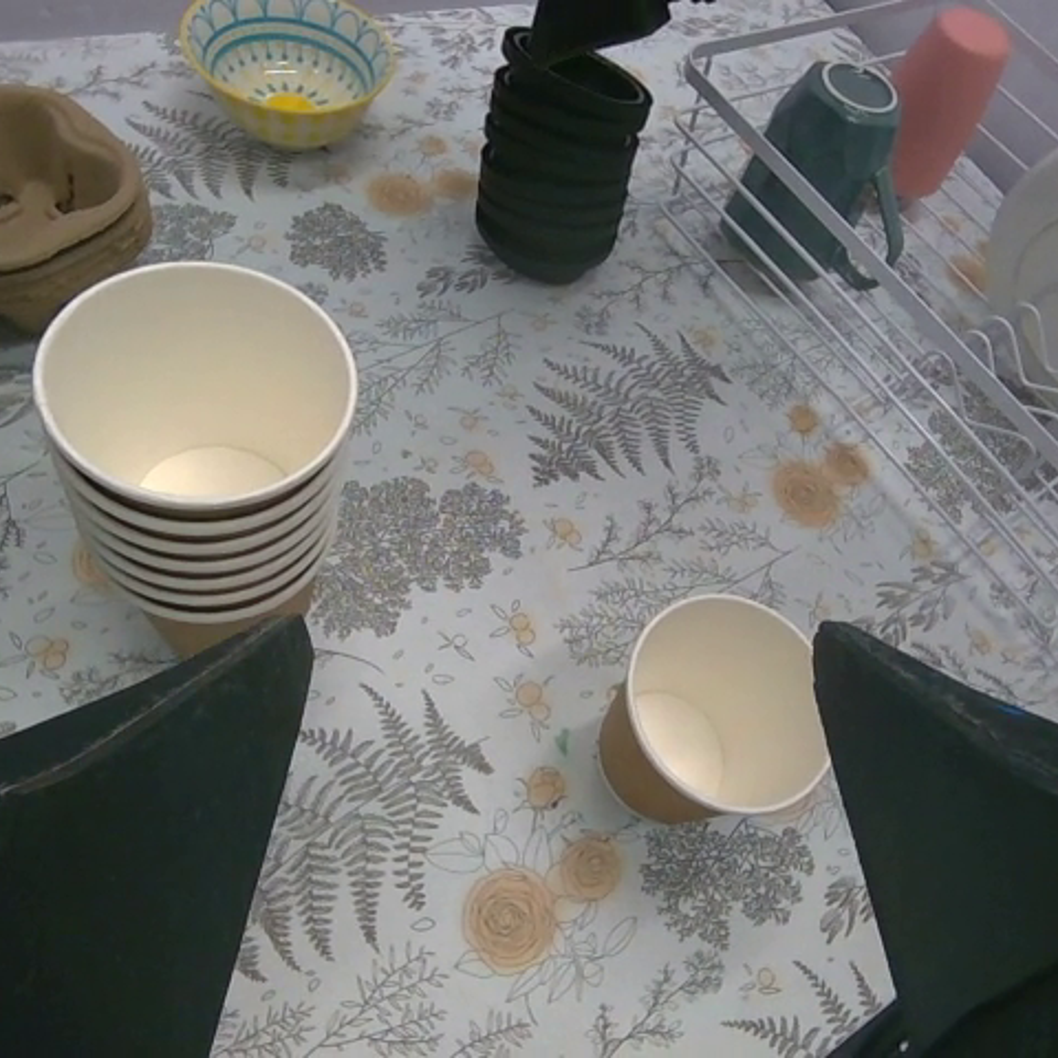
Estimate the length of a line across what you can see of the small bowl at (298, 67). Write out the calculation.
Real size ≈ 11.3 cm
Edge pixels: (201, 74), (391, 74)
Size in the image = 391 − 201 = 190 px
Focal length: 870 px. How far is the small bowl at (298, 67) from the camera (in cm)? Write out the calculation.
Depth = focal length × real size ÷ size in the image = 870 × 11.3 ÷ 190 = 51.7 cm
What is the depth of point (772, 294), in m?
0.590
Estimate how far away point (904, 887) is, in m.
0.110
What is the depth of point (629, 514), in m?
0.473
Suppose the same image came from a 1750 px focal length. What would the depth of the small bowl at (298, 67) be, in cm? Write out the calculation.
Depth = focal length × real size ÷ size in the image = 1750 × 11.3 ÷ 190 = 104.1 cm
